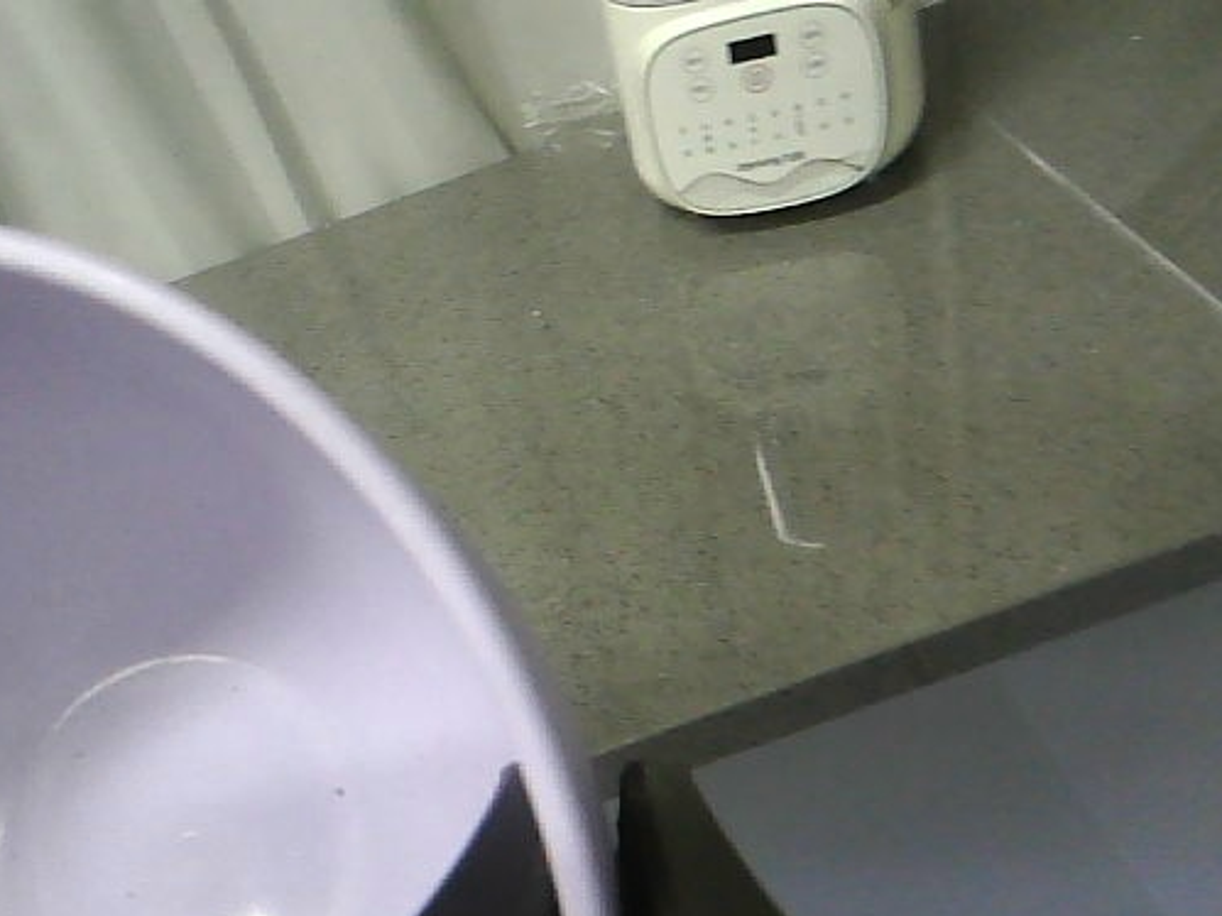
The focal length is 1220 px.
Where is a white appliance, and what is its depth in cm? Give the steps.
Location: (760, 104)
Opposite edges: (623, 107), (919, 107)
Span in pixels = 919 - 623 = 296 px
Physical span ≈ 19.0 cm
Depth = focal length × physical span / span in pixels = 1220 × 19.0 / 296 = 78.3 cm
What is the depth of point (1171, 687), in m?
0.646
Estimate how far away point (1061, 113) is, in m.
0.849
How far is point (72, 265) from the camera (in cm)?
12.2
